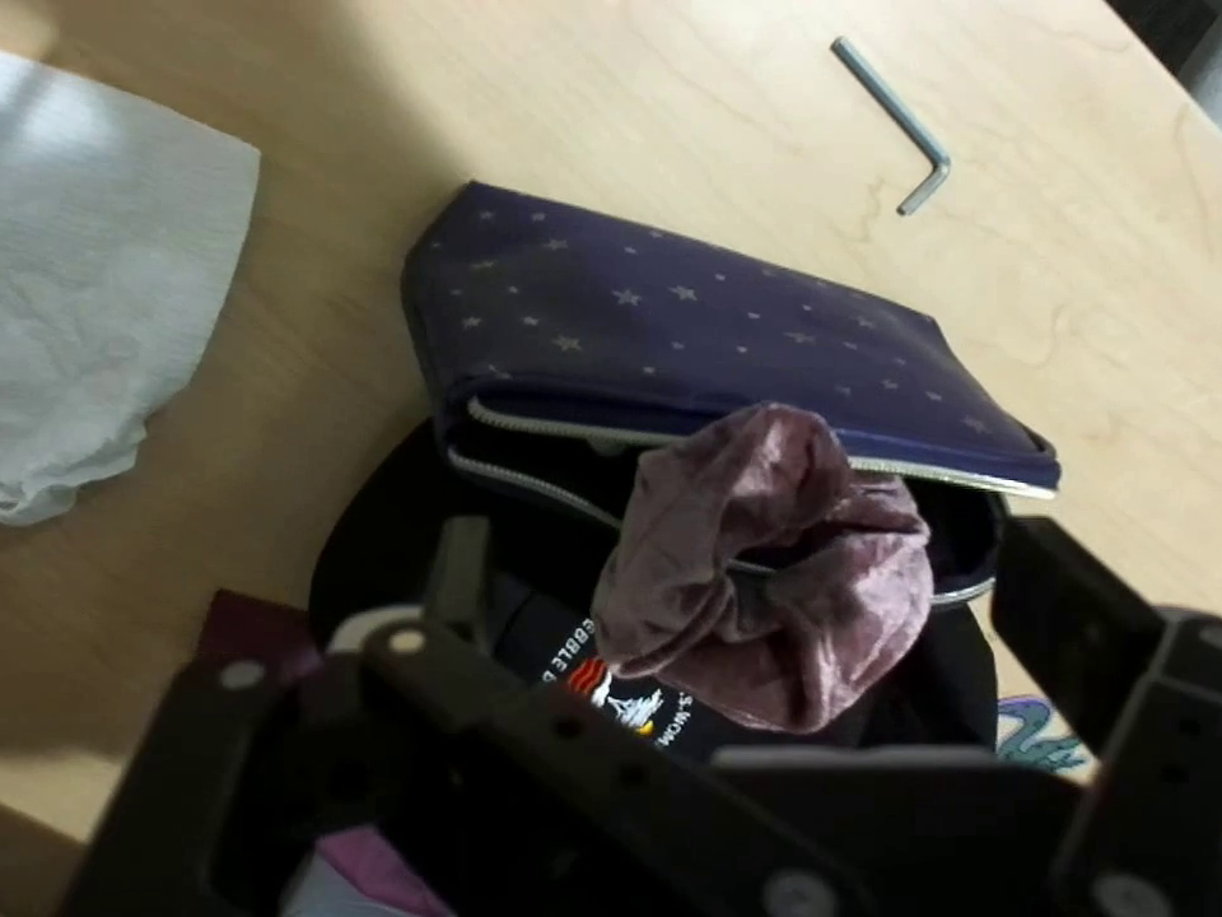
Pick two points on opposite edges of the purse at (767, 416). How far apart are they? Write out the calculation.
Physical size ≈ 17.4 cm
Endpoints: (404, 310), (1043, 497)
Size in pixels = √((1043 − 404)² + (497 − 310)²) = 666 px
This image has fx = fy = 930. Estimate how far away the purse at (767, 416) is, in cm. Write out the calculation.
Distance from the camera = focal length × physical size / size in pixels = 930 × 17.4 / 666 = 24.3 cm
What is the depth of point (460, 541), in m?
0.144
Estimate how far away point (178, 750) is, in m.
0.095
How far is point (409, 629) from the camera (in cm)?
11.7
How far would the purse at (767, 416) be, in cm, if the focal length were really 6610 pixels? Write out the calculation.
Distance from the camera = focal length × physical size / size in pixels = 6610 × 17.4 / 666 = 172.7 cm
